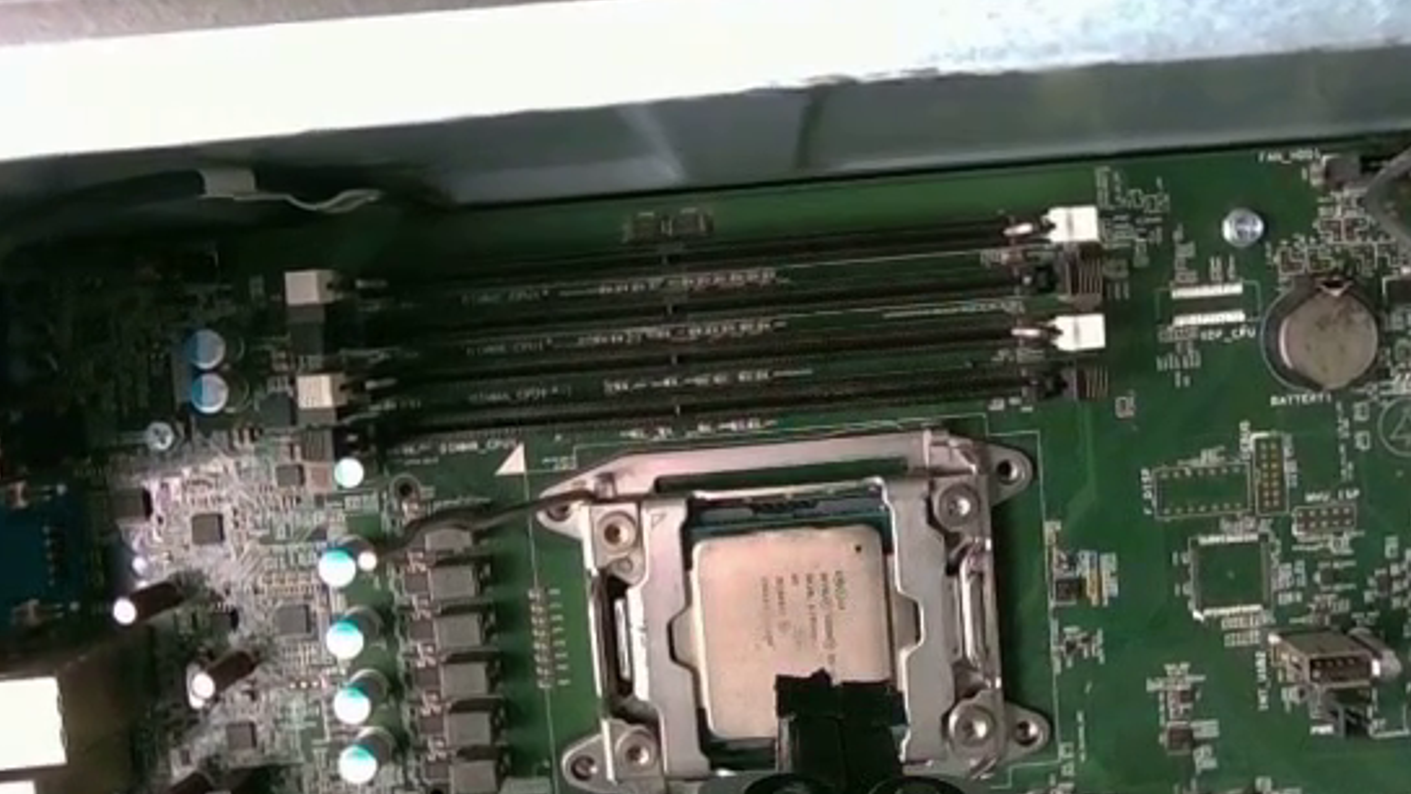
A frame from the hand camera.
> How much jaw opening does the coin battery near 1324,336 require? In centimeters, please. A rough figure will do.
2 cm wide.
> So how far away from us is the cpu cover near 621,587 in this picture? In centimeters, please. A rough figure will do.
I'd estimate 21 cm.
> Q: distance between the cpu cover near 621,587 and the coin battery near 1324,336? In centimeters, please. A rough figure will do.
Approximately 15 cm.
